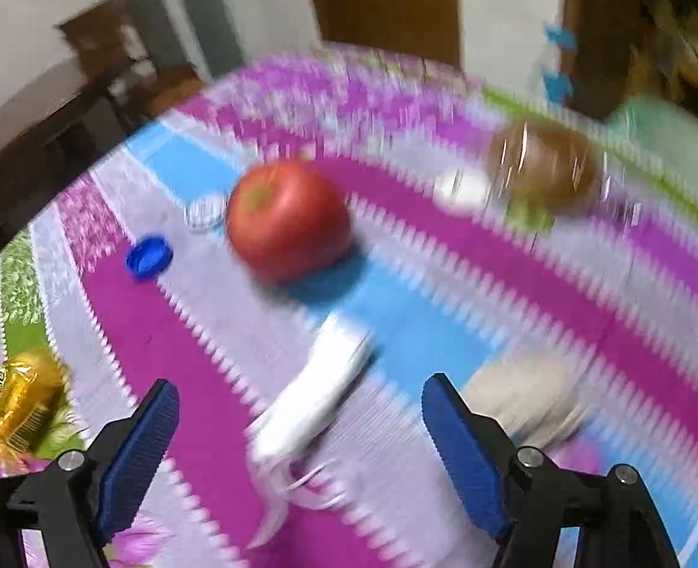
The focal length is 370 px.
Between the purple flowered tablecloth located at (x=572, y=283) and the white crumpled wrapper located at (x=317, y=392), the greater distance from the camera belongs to the purple flowered tablecloth.
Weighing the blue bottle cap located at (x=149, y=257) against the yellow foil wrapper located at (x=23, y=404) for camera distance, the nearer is the yellow foil wrapper.
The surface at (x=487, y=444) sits 3.1 inches from the camera.
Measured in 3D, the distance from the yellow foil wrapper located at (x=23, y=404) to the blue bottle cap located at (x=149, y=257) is 6.2 inches.
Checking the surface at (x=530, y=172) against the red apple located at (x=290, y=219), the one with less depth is the red apple located at (x=290, y=219).
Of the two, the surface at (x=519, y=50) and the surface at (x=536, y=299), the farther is the surface at (x=519, y=50).
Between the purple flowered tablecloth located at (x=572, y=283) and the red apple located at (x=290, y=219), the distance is 7.3 inches.
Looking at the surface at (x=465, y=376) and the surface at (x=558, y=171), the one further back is the surface at (x=558, y=171).
